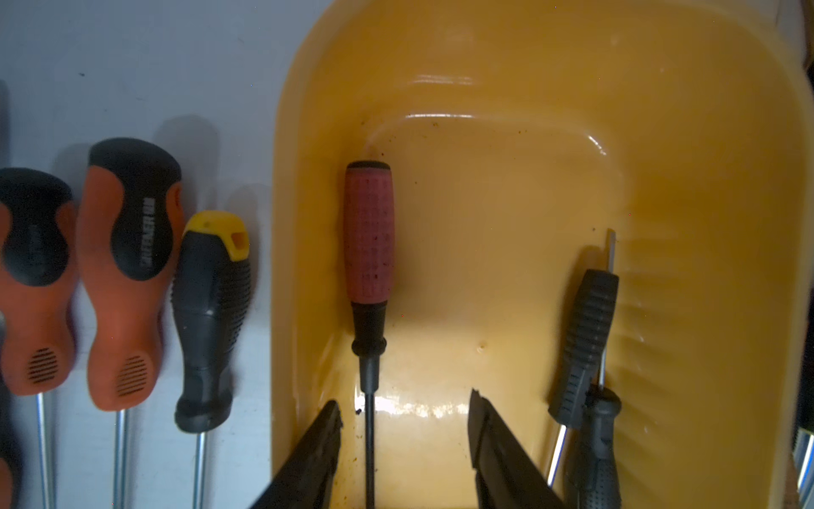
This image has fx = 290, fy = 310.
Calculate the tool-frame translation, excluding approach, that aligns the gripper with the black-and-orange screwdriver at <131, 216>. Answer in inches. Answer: Left: 3.9in, up: 2.0in
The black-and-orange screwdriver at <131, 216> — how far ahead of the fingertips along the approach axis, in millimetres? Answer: 34mm
